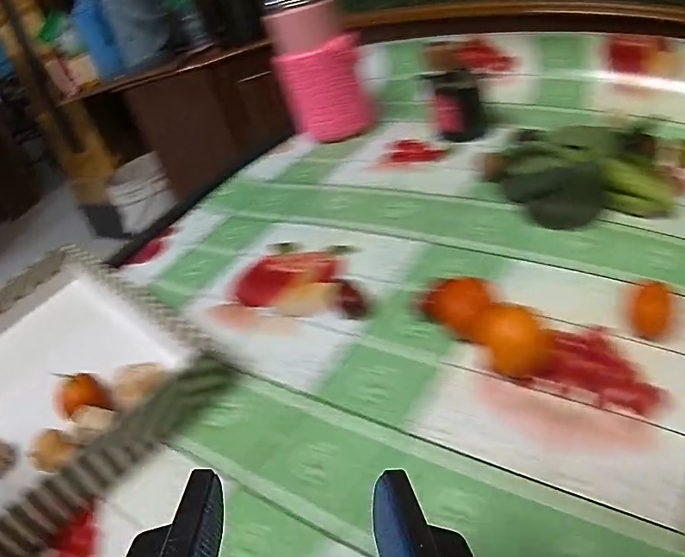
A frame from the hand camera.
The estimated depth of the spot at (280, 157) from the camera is 545 millimetres.
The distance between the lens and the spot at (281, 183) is 493 millimetres.
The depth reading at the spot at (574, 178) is 333 millimetres.
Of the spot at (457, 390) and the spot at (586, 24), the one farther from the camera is the spot at (586, 24).
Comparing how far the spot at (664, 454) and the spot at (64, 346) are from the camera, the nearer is the spot at (664, 454).
